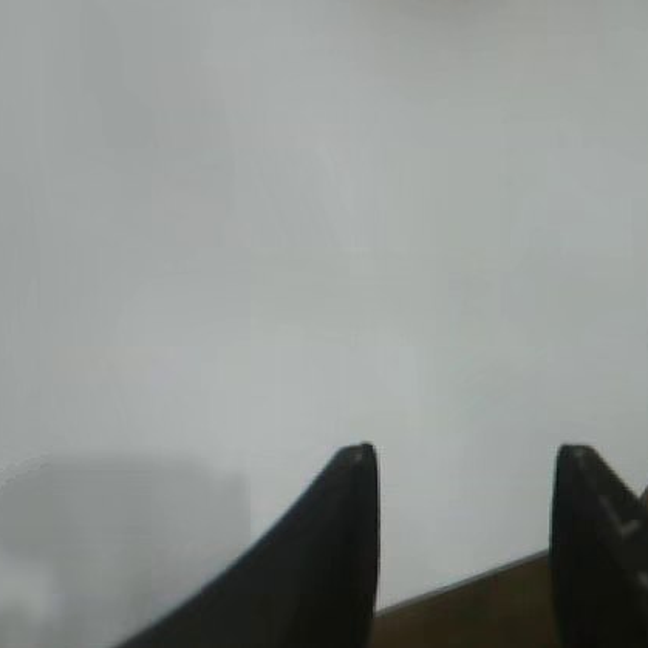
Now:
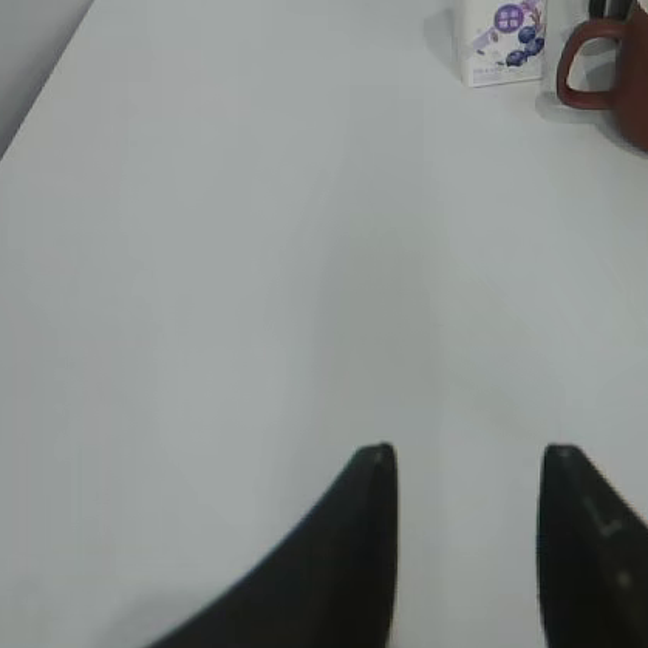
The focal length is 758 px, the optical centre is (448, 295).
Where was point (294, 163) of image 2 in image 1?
[7, 51]
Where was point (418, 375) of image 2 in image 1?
[216, 273]
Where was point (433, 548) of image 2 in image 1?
[272, 445]
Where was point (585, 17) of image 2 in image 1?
out of view
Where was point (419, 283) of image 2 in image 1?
[194, 171]
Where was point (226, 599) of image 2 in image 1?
on the gripper
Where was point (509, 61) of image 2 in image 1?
out of view
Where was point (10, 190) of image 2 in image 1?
out of view
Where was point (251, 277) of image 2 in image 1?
out of view
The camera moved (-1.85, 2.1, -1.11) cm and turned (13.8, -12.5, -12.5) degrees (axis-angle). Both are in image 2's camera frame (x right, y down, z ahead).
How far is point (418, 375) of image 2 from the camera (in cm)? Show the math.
Match in image 1: (216, 273)
Lens distortion: small
Without the rotation = (216, 273) rotated by (-13.8, 12.5, 12.5) degrees = (376, 423)
Disparity in y = 423 - 375 = 48 px
Pixels from centre = 423 - 295 = 128 px
Depth = (focal length * move down - pixels from centre * move ahead) / disparity = (758 * 2.1 - 128 * (-1.11)) / 48 = (1591.8 - (-142.08)) / 48 = 1733.88 / 48 = 36.1 cm
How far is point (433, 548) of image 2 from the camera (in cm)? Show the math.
Match in image 1: (272, 445)
Lens distortion: small
Without the rotation = (272, 445) rotated by (-13.8, 12.5, 12.5) degrees = (384, 612)
Disparity in y = 612 - 548 = 64 px
Pixels from centre = 612 - 295 = 317 px
Depth = (focal length * move down - pixels from centre * move ahead) / disparity = (758 * 2.1 - 317 * (-1.11)) / 64 = (1591.8 - (-351.87)) / 64 = 1943.67 / 64 = 30.4 cm
